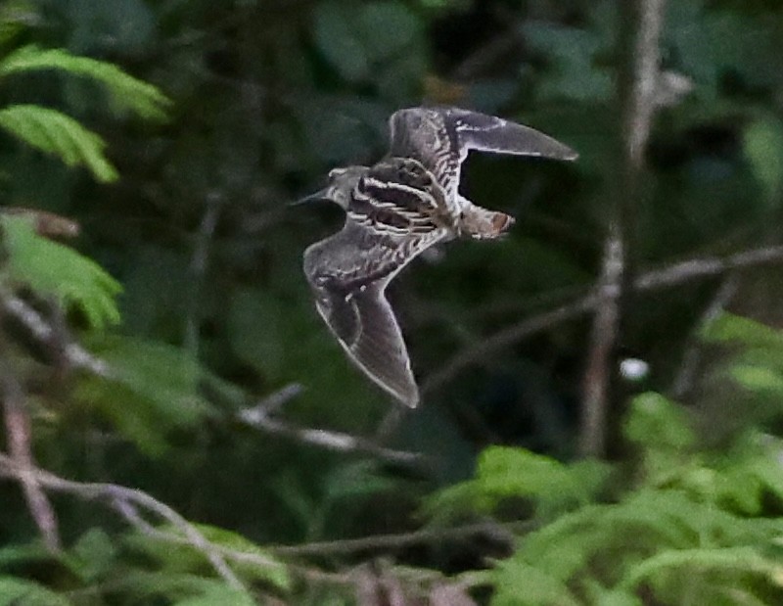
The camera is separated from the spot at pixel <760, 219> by 186 cm.
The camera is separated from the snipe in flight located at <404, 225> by 168 cm.
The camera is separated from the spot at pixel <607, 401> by 171 cm.
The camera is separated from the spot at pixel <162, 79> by 186 cm.
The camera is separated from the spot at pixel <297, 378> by 186 cm.
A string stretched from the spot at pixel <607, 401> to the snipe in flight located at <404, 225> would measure 23 cm.
